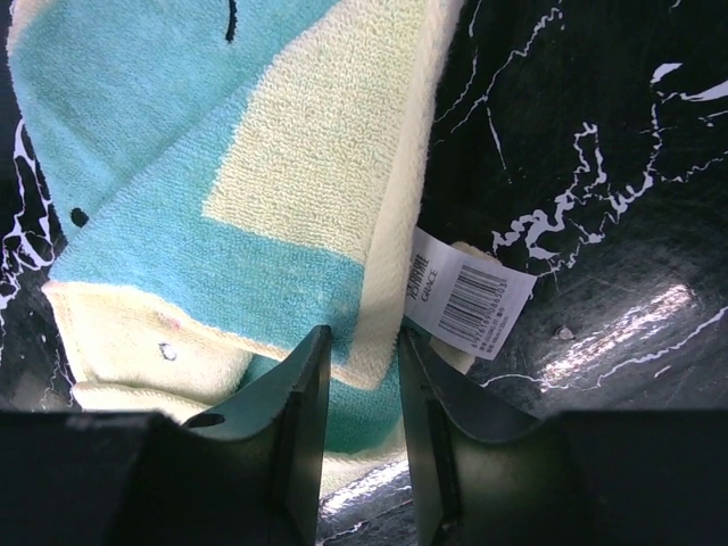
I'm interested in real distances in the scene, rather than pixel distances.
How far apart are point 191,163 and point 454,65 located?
8.3 centimetres

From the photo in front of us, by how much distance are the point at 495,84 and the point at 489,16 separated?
1.6cm

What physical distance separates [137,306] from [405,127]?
0.432ft

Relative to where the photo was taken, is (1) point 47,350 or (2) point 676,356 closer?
(2) point 676,356

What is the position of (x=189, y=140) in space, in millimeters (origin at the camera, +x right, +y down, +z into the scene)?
(-55, -42, 136)

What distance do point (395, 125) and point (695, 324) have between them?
0.102 meters

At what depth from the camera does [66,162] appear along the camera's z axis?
16.5 centimetres

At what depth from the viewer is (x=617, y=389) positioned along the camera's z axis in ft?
0.464

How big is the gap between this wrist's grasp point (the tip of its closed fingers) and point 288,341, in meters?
0.027

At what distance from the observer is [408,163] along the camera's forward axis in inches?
4.73

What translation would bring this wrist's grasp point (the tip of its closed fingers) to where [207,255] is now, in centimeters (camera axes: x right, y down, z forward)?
(-5.3, -2.7, 0.2)

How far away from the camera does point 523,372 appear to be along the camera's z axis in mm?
150

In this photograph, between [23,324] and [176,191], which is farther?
[23,324]

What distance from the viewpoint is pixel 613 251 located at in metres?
0.125

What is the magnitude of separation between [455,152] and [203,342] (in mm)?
121

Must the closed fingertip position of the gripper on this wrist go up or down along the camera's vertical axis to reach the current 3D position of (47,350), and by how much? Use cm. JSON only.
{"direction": "down", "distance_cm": 2.1}

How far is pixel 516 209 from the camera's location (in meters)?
0.130

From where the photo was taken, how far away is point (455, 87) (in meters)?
0.122

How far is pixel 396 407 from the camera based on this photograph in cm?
15.9

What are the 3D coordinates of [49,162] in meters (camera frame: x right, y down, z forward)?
(-0.121, -0.044, 0.167)

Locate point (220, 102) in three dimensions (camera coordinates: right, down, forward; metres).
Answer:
(-0.048, -0.057, 0.144)

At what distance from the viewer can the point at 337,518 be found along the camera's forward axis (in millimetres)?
215

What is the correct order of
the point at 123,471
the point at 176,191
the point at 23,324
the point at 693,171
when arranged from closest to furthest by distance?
the point at 123,471 → the point at 693,171 → the point at 176,191 → the point at 23,324

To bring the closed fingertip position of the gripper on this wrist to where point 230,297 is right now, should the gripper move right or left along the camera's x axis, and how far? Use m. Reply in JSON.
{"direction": "left", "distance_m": 0.046}

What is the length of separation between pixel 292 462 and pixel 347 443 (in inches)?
3.77

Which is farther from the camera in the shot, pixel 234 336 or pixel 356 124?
pixel 234 336

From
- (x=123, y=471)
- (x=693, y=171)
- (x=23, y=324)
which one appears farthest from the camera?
(x=23, y=324)
